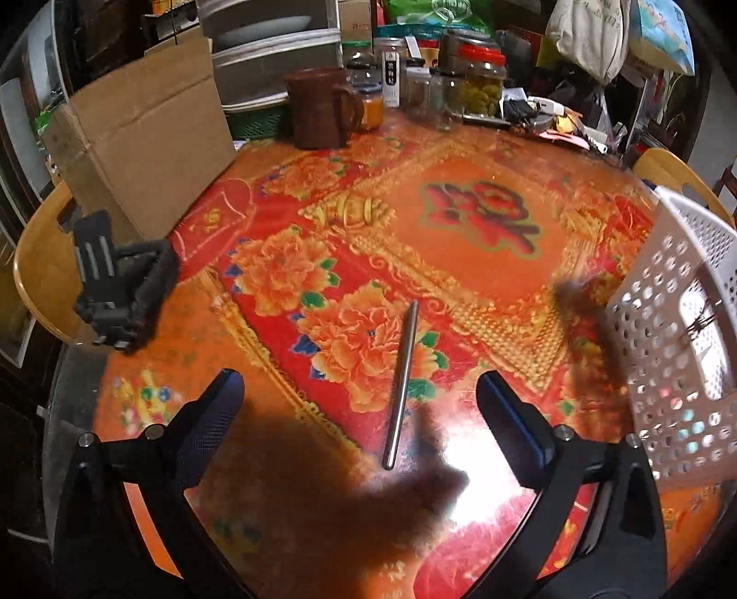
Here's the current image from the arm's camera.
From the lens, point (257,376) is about 0.181 metres away.
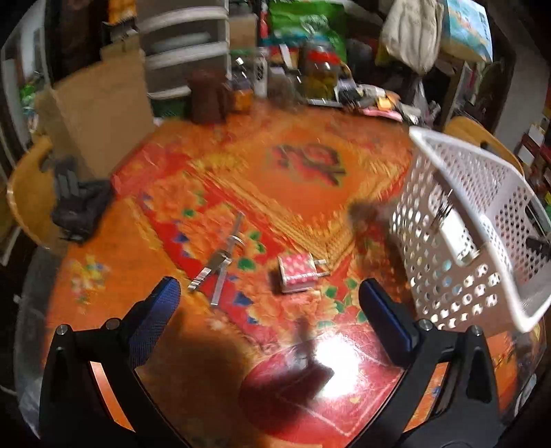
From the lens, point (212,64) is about 0.419 metres away.
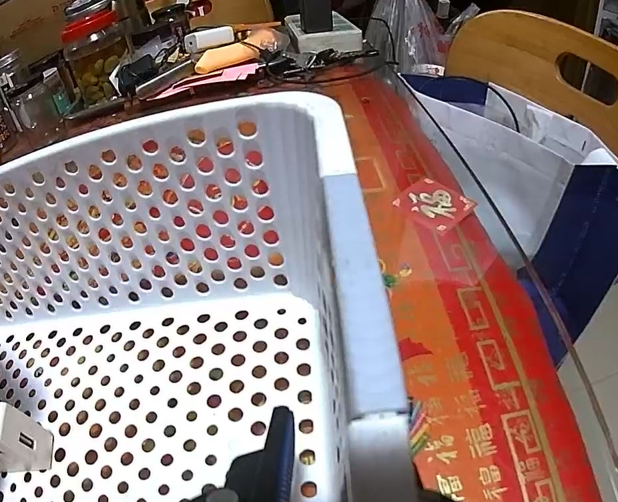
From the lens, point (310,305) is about 0.231 metres away.
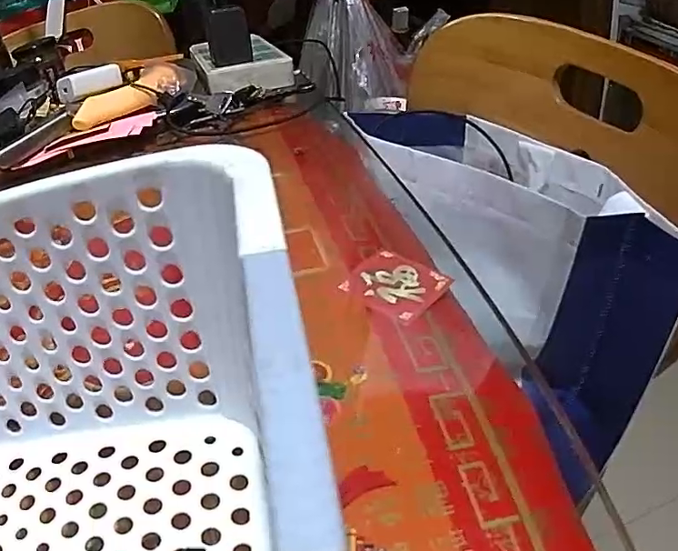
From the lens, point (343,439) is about 0.236 metres away.
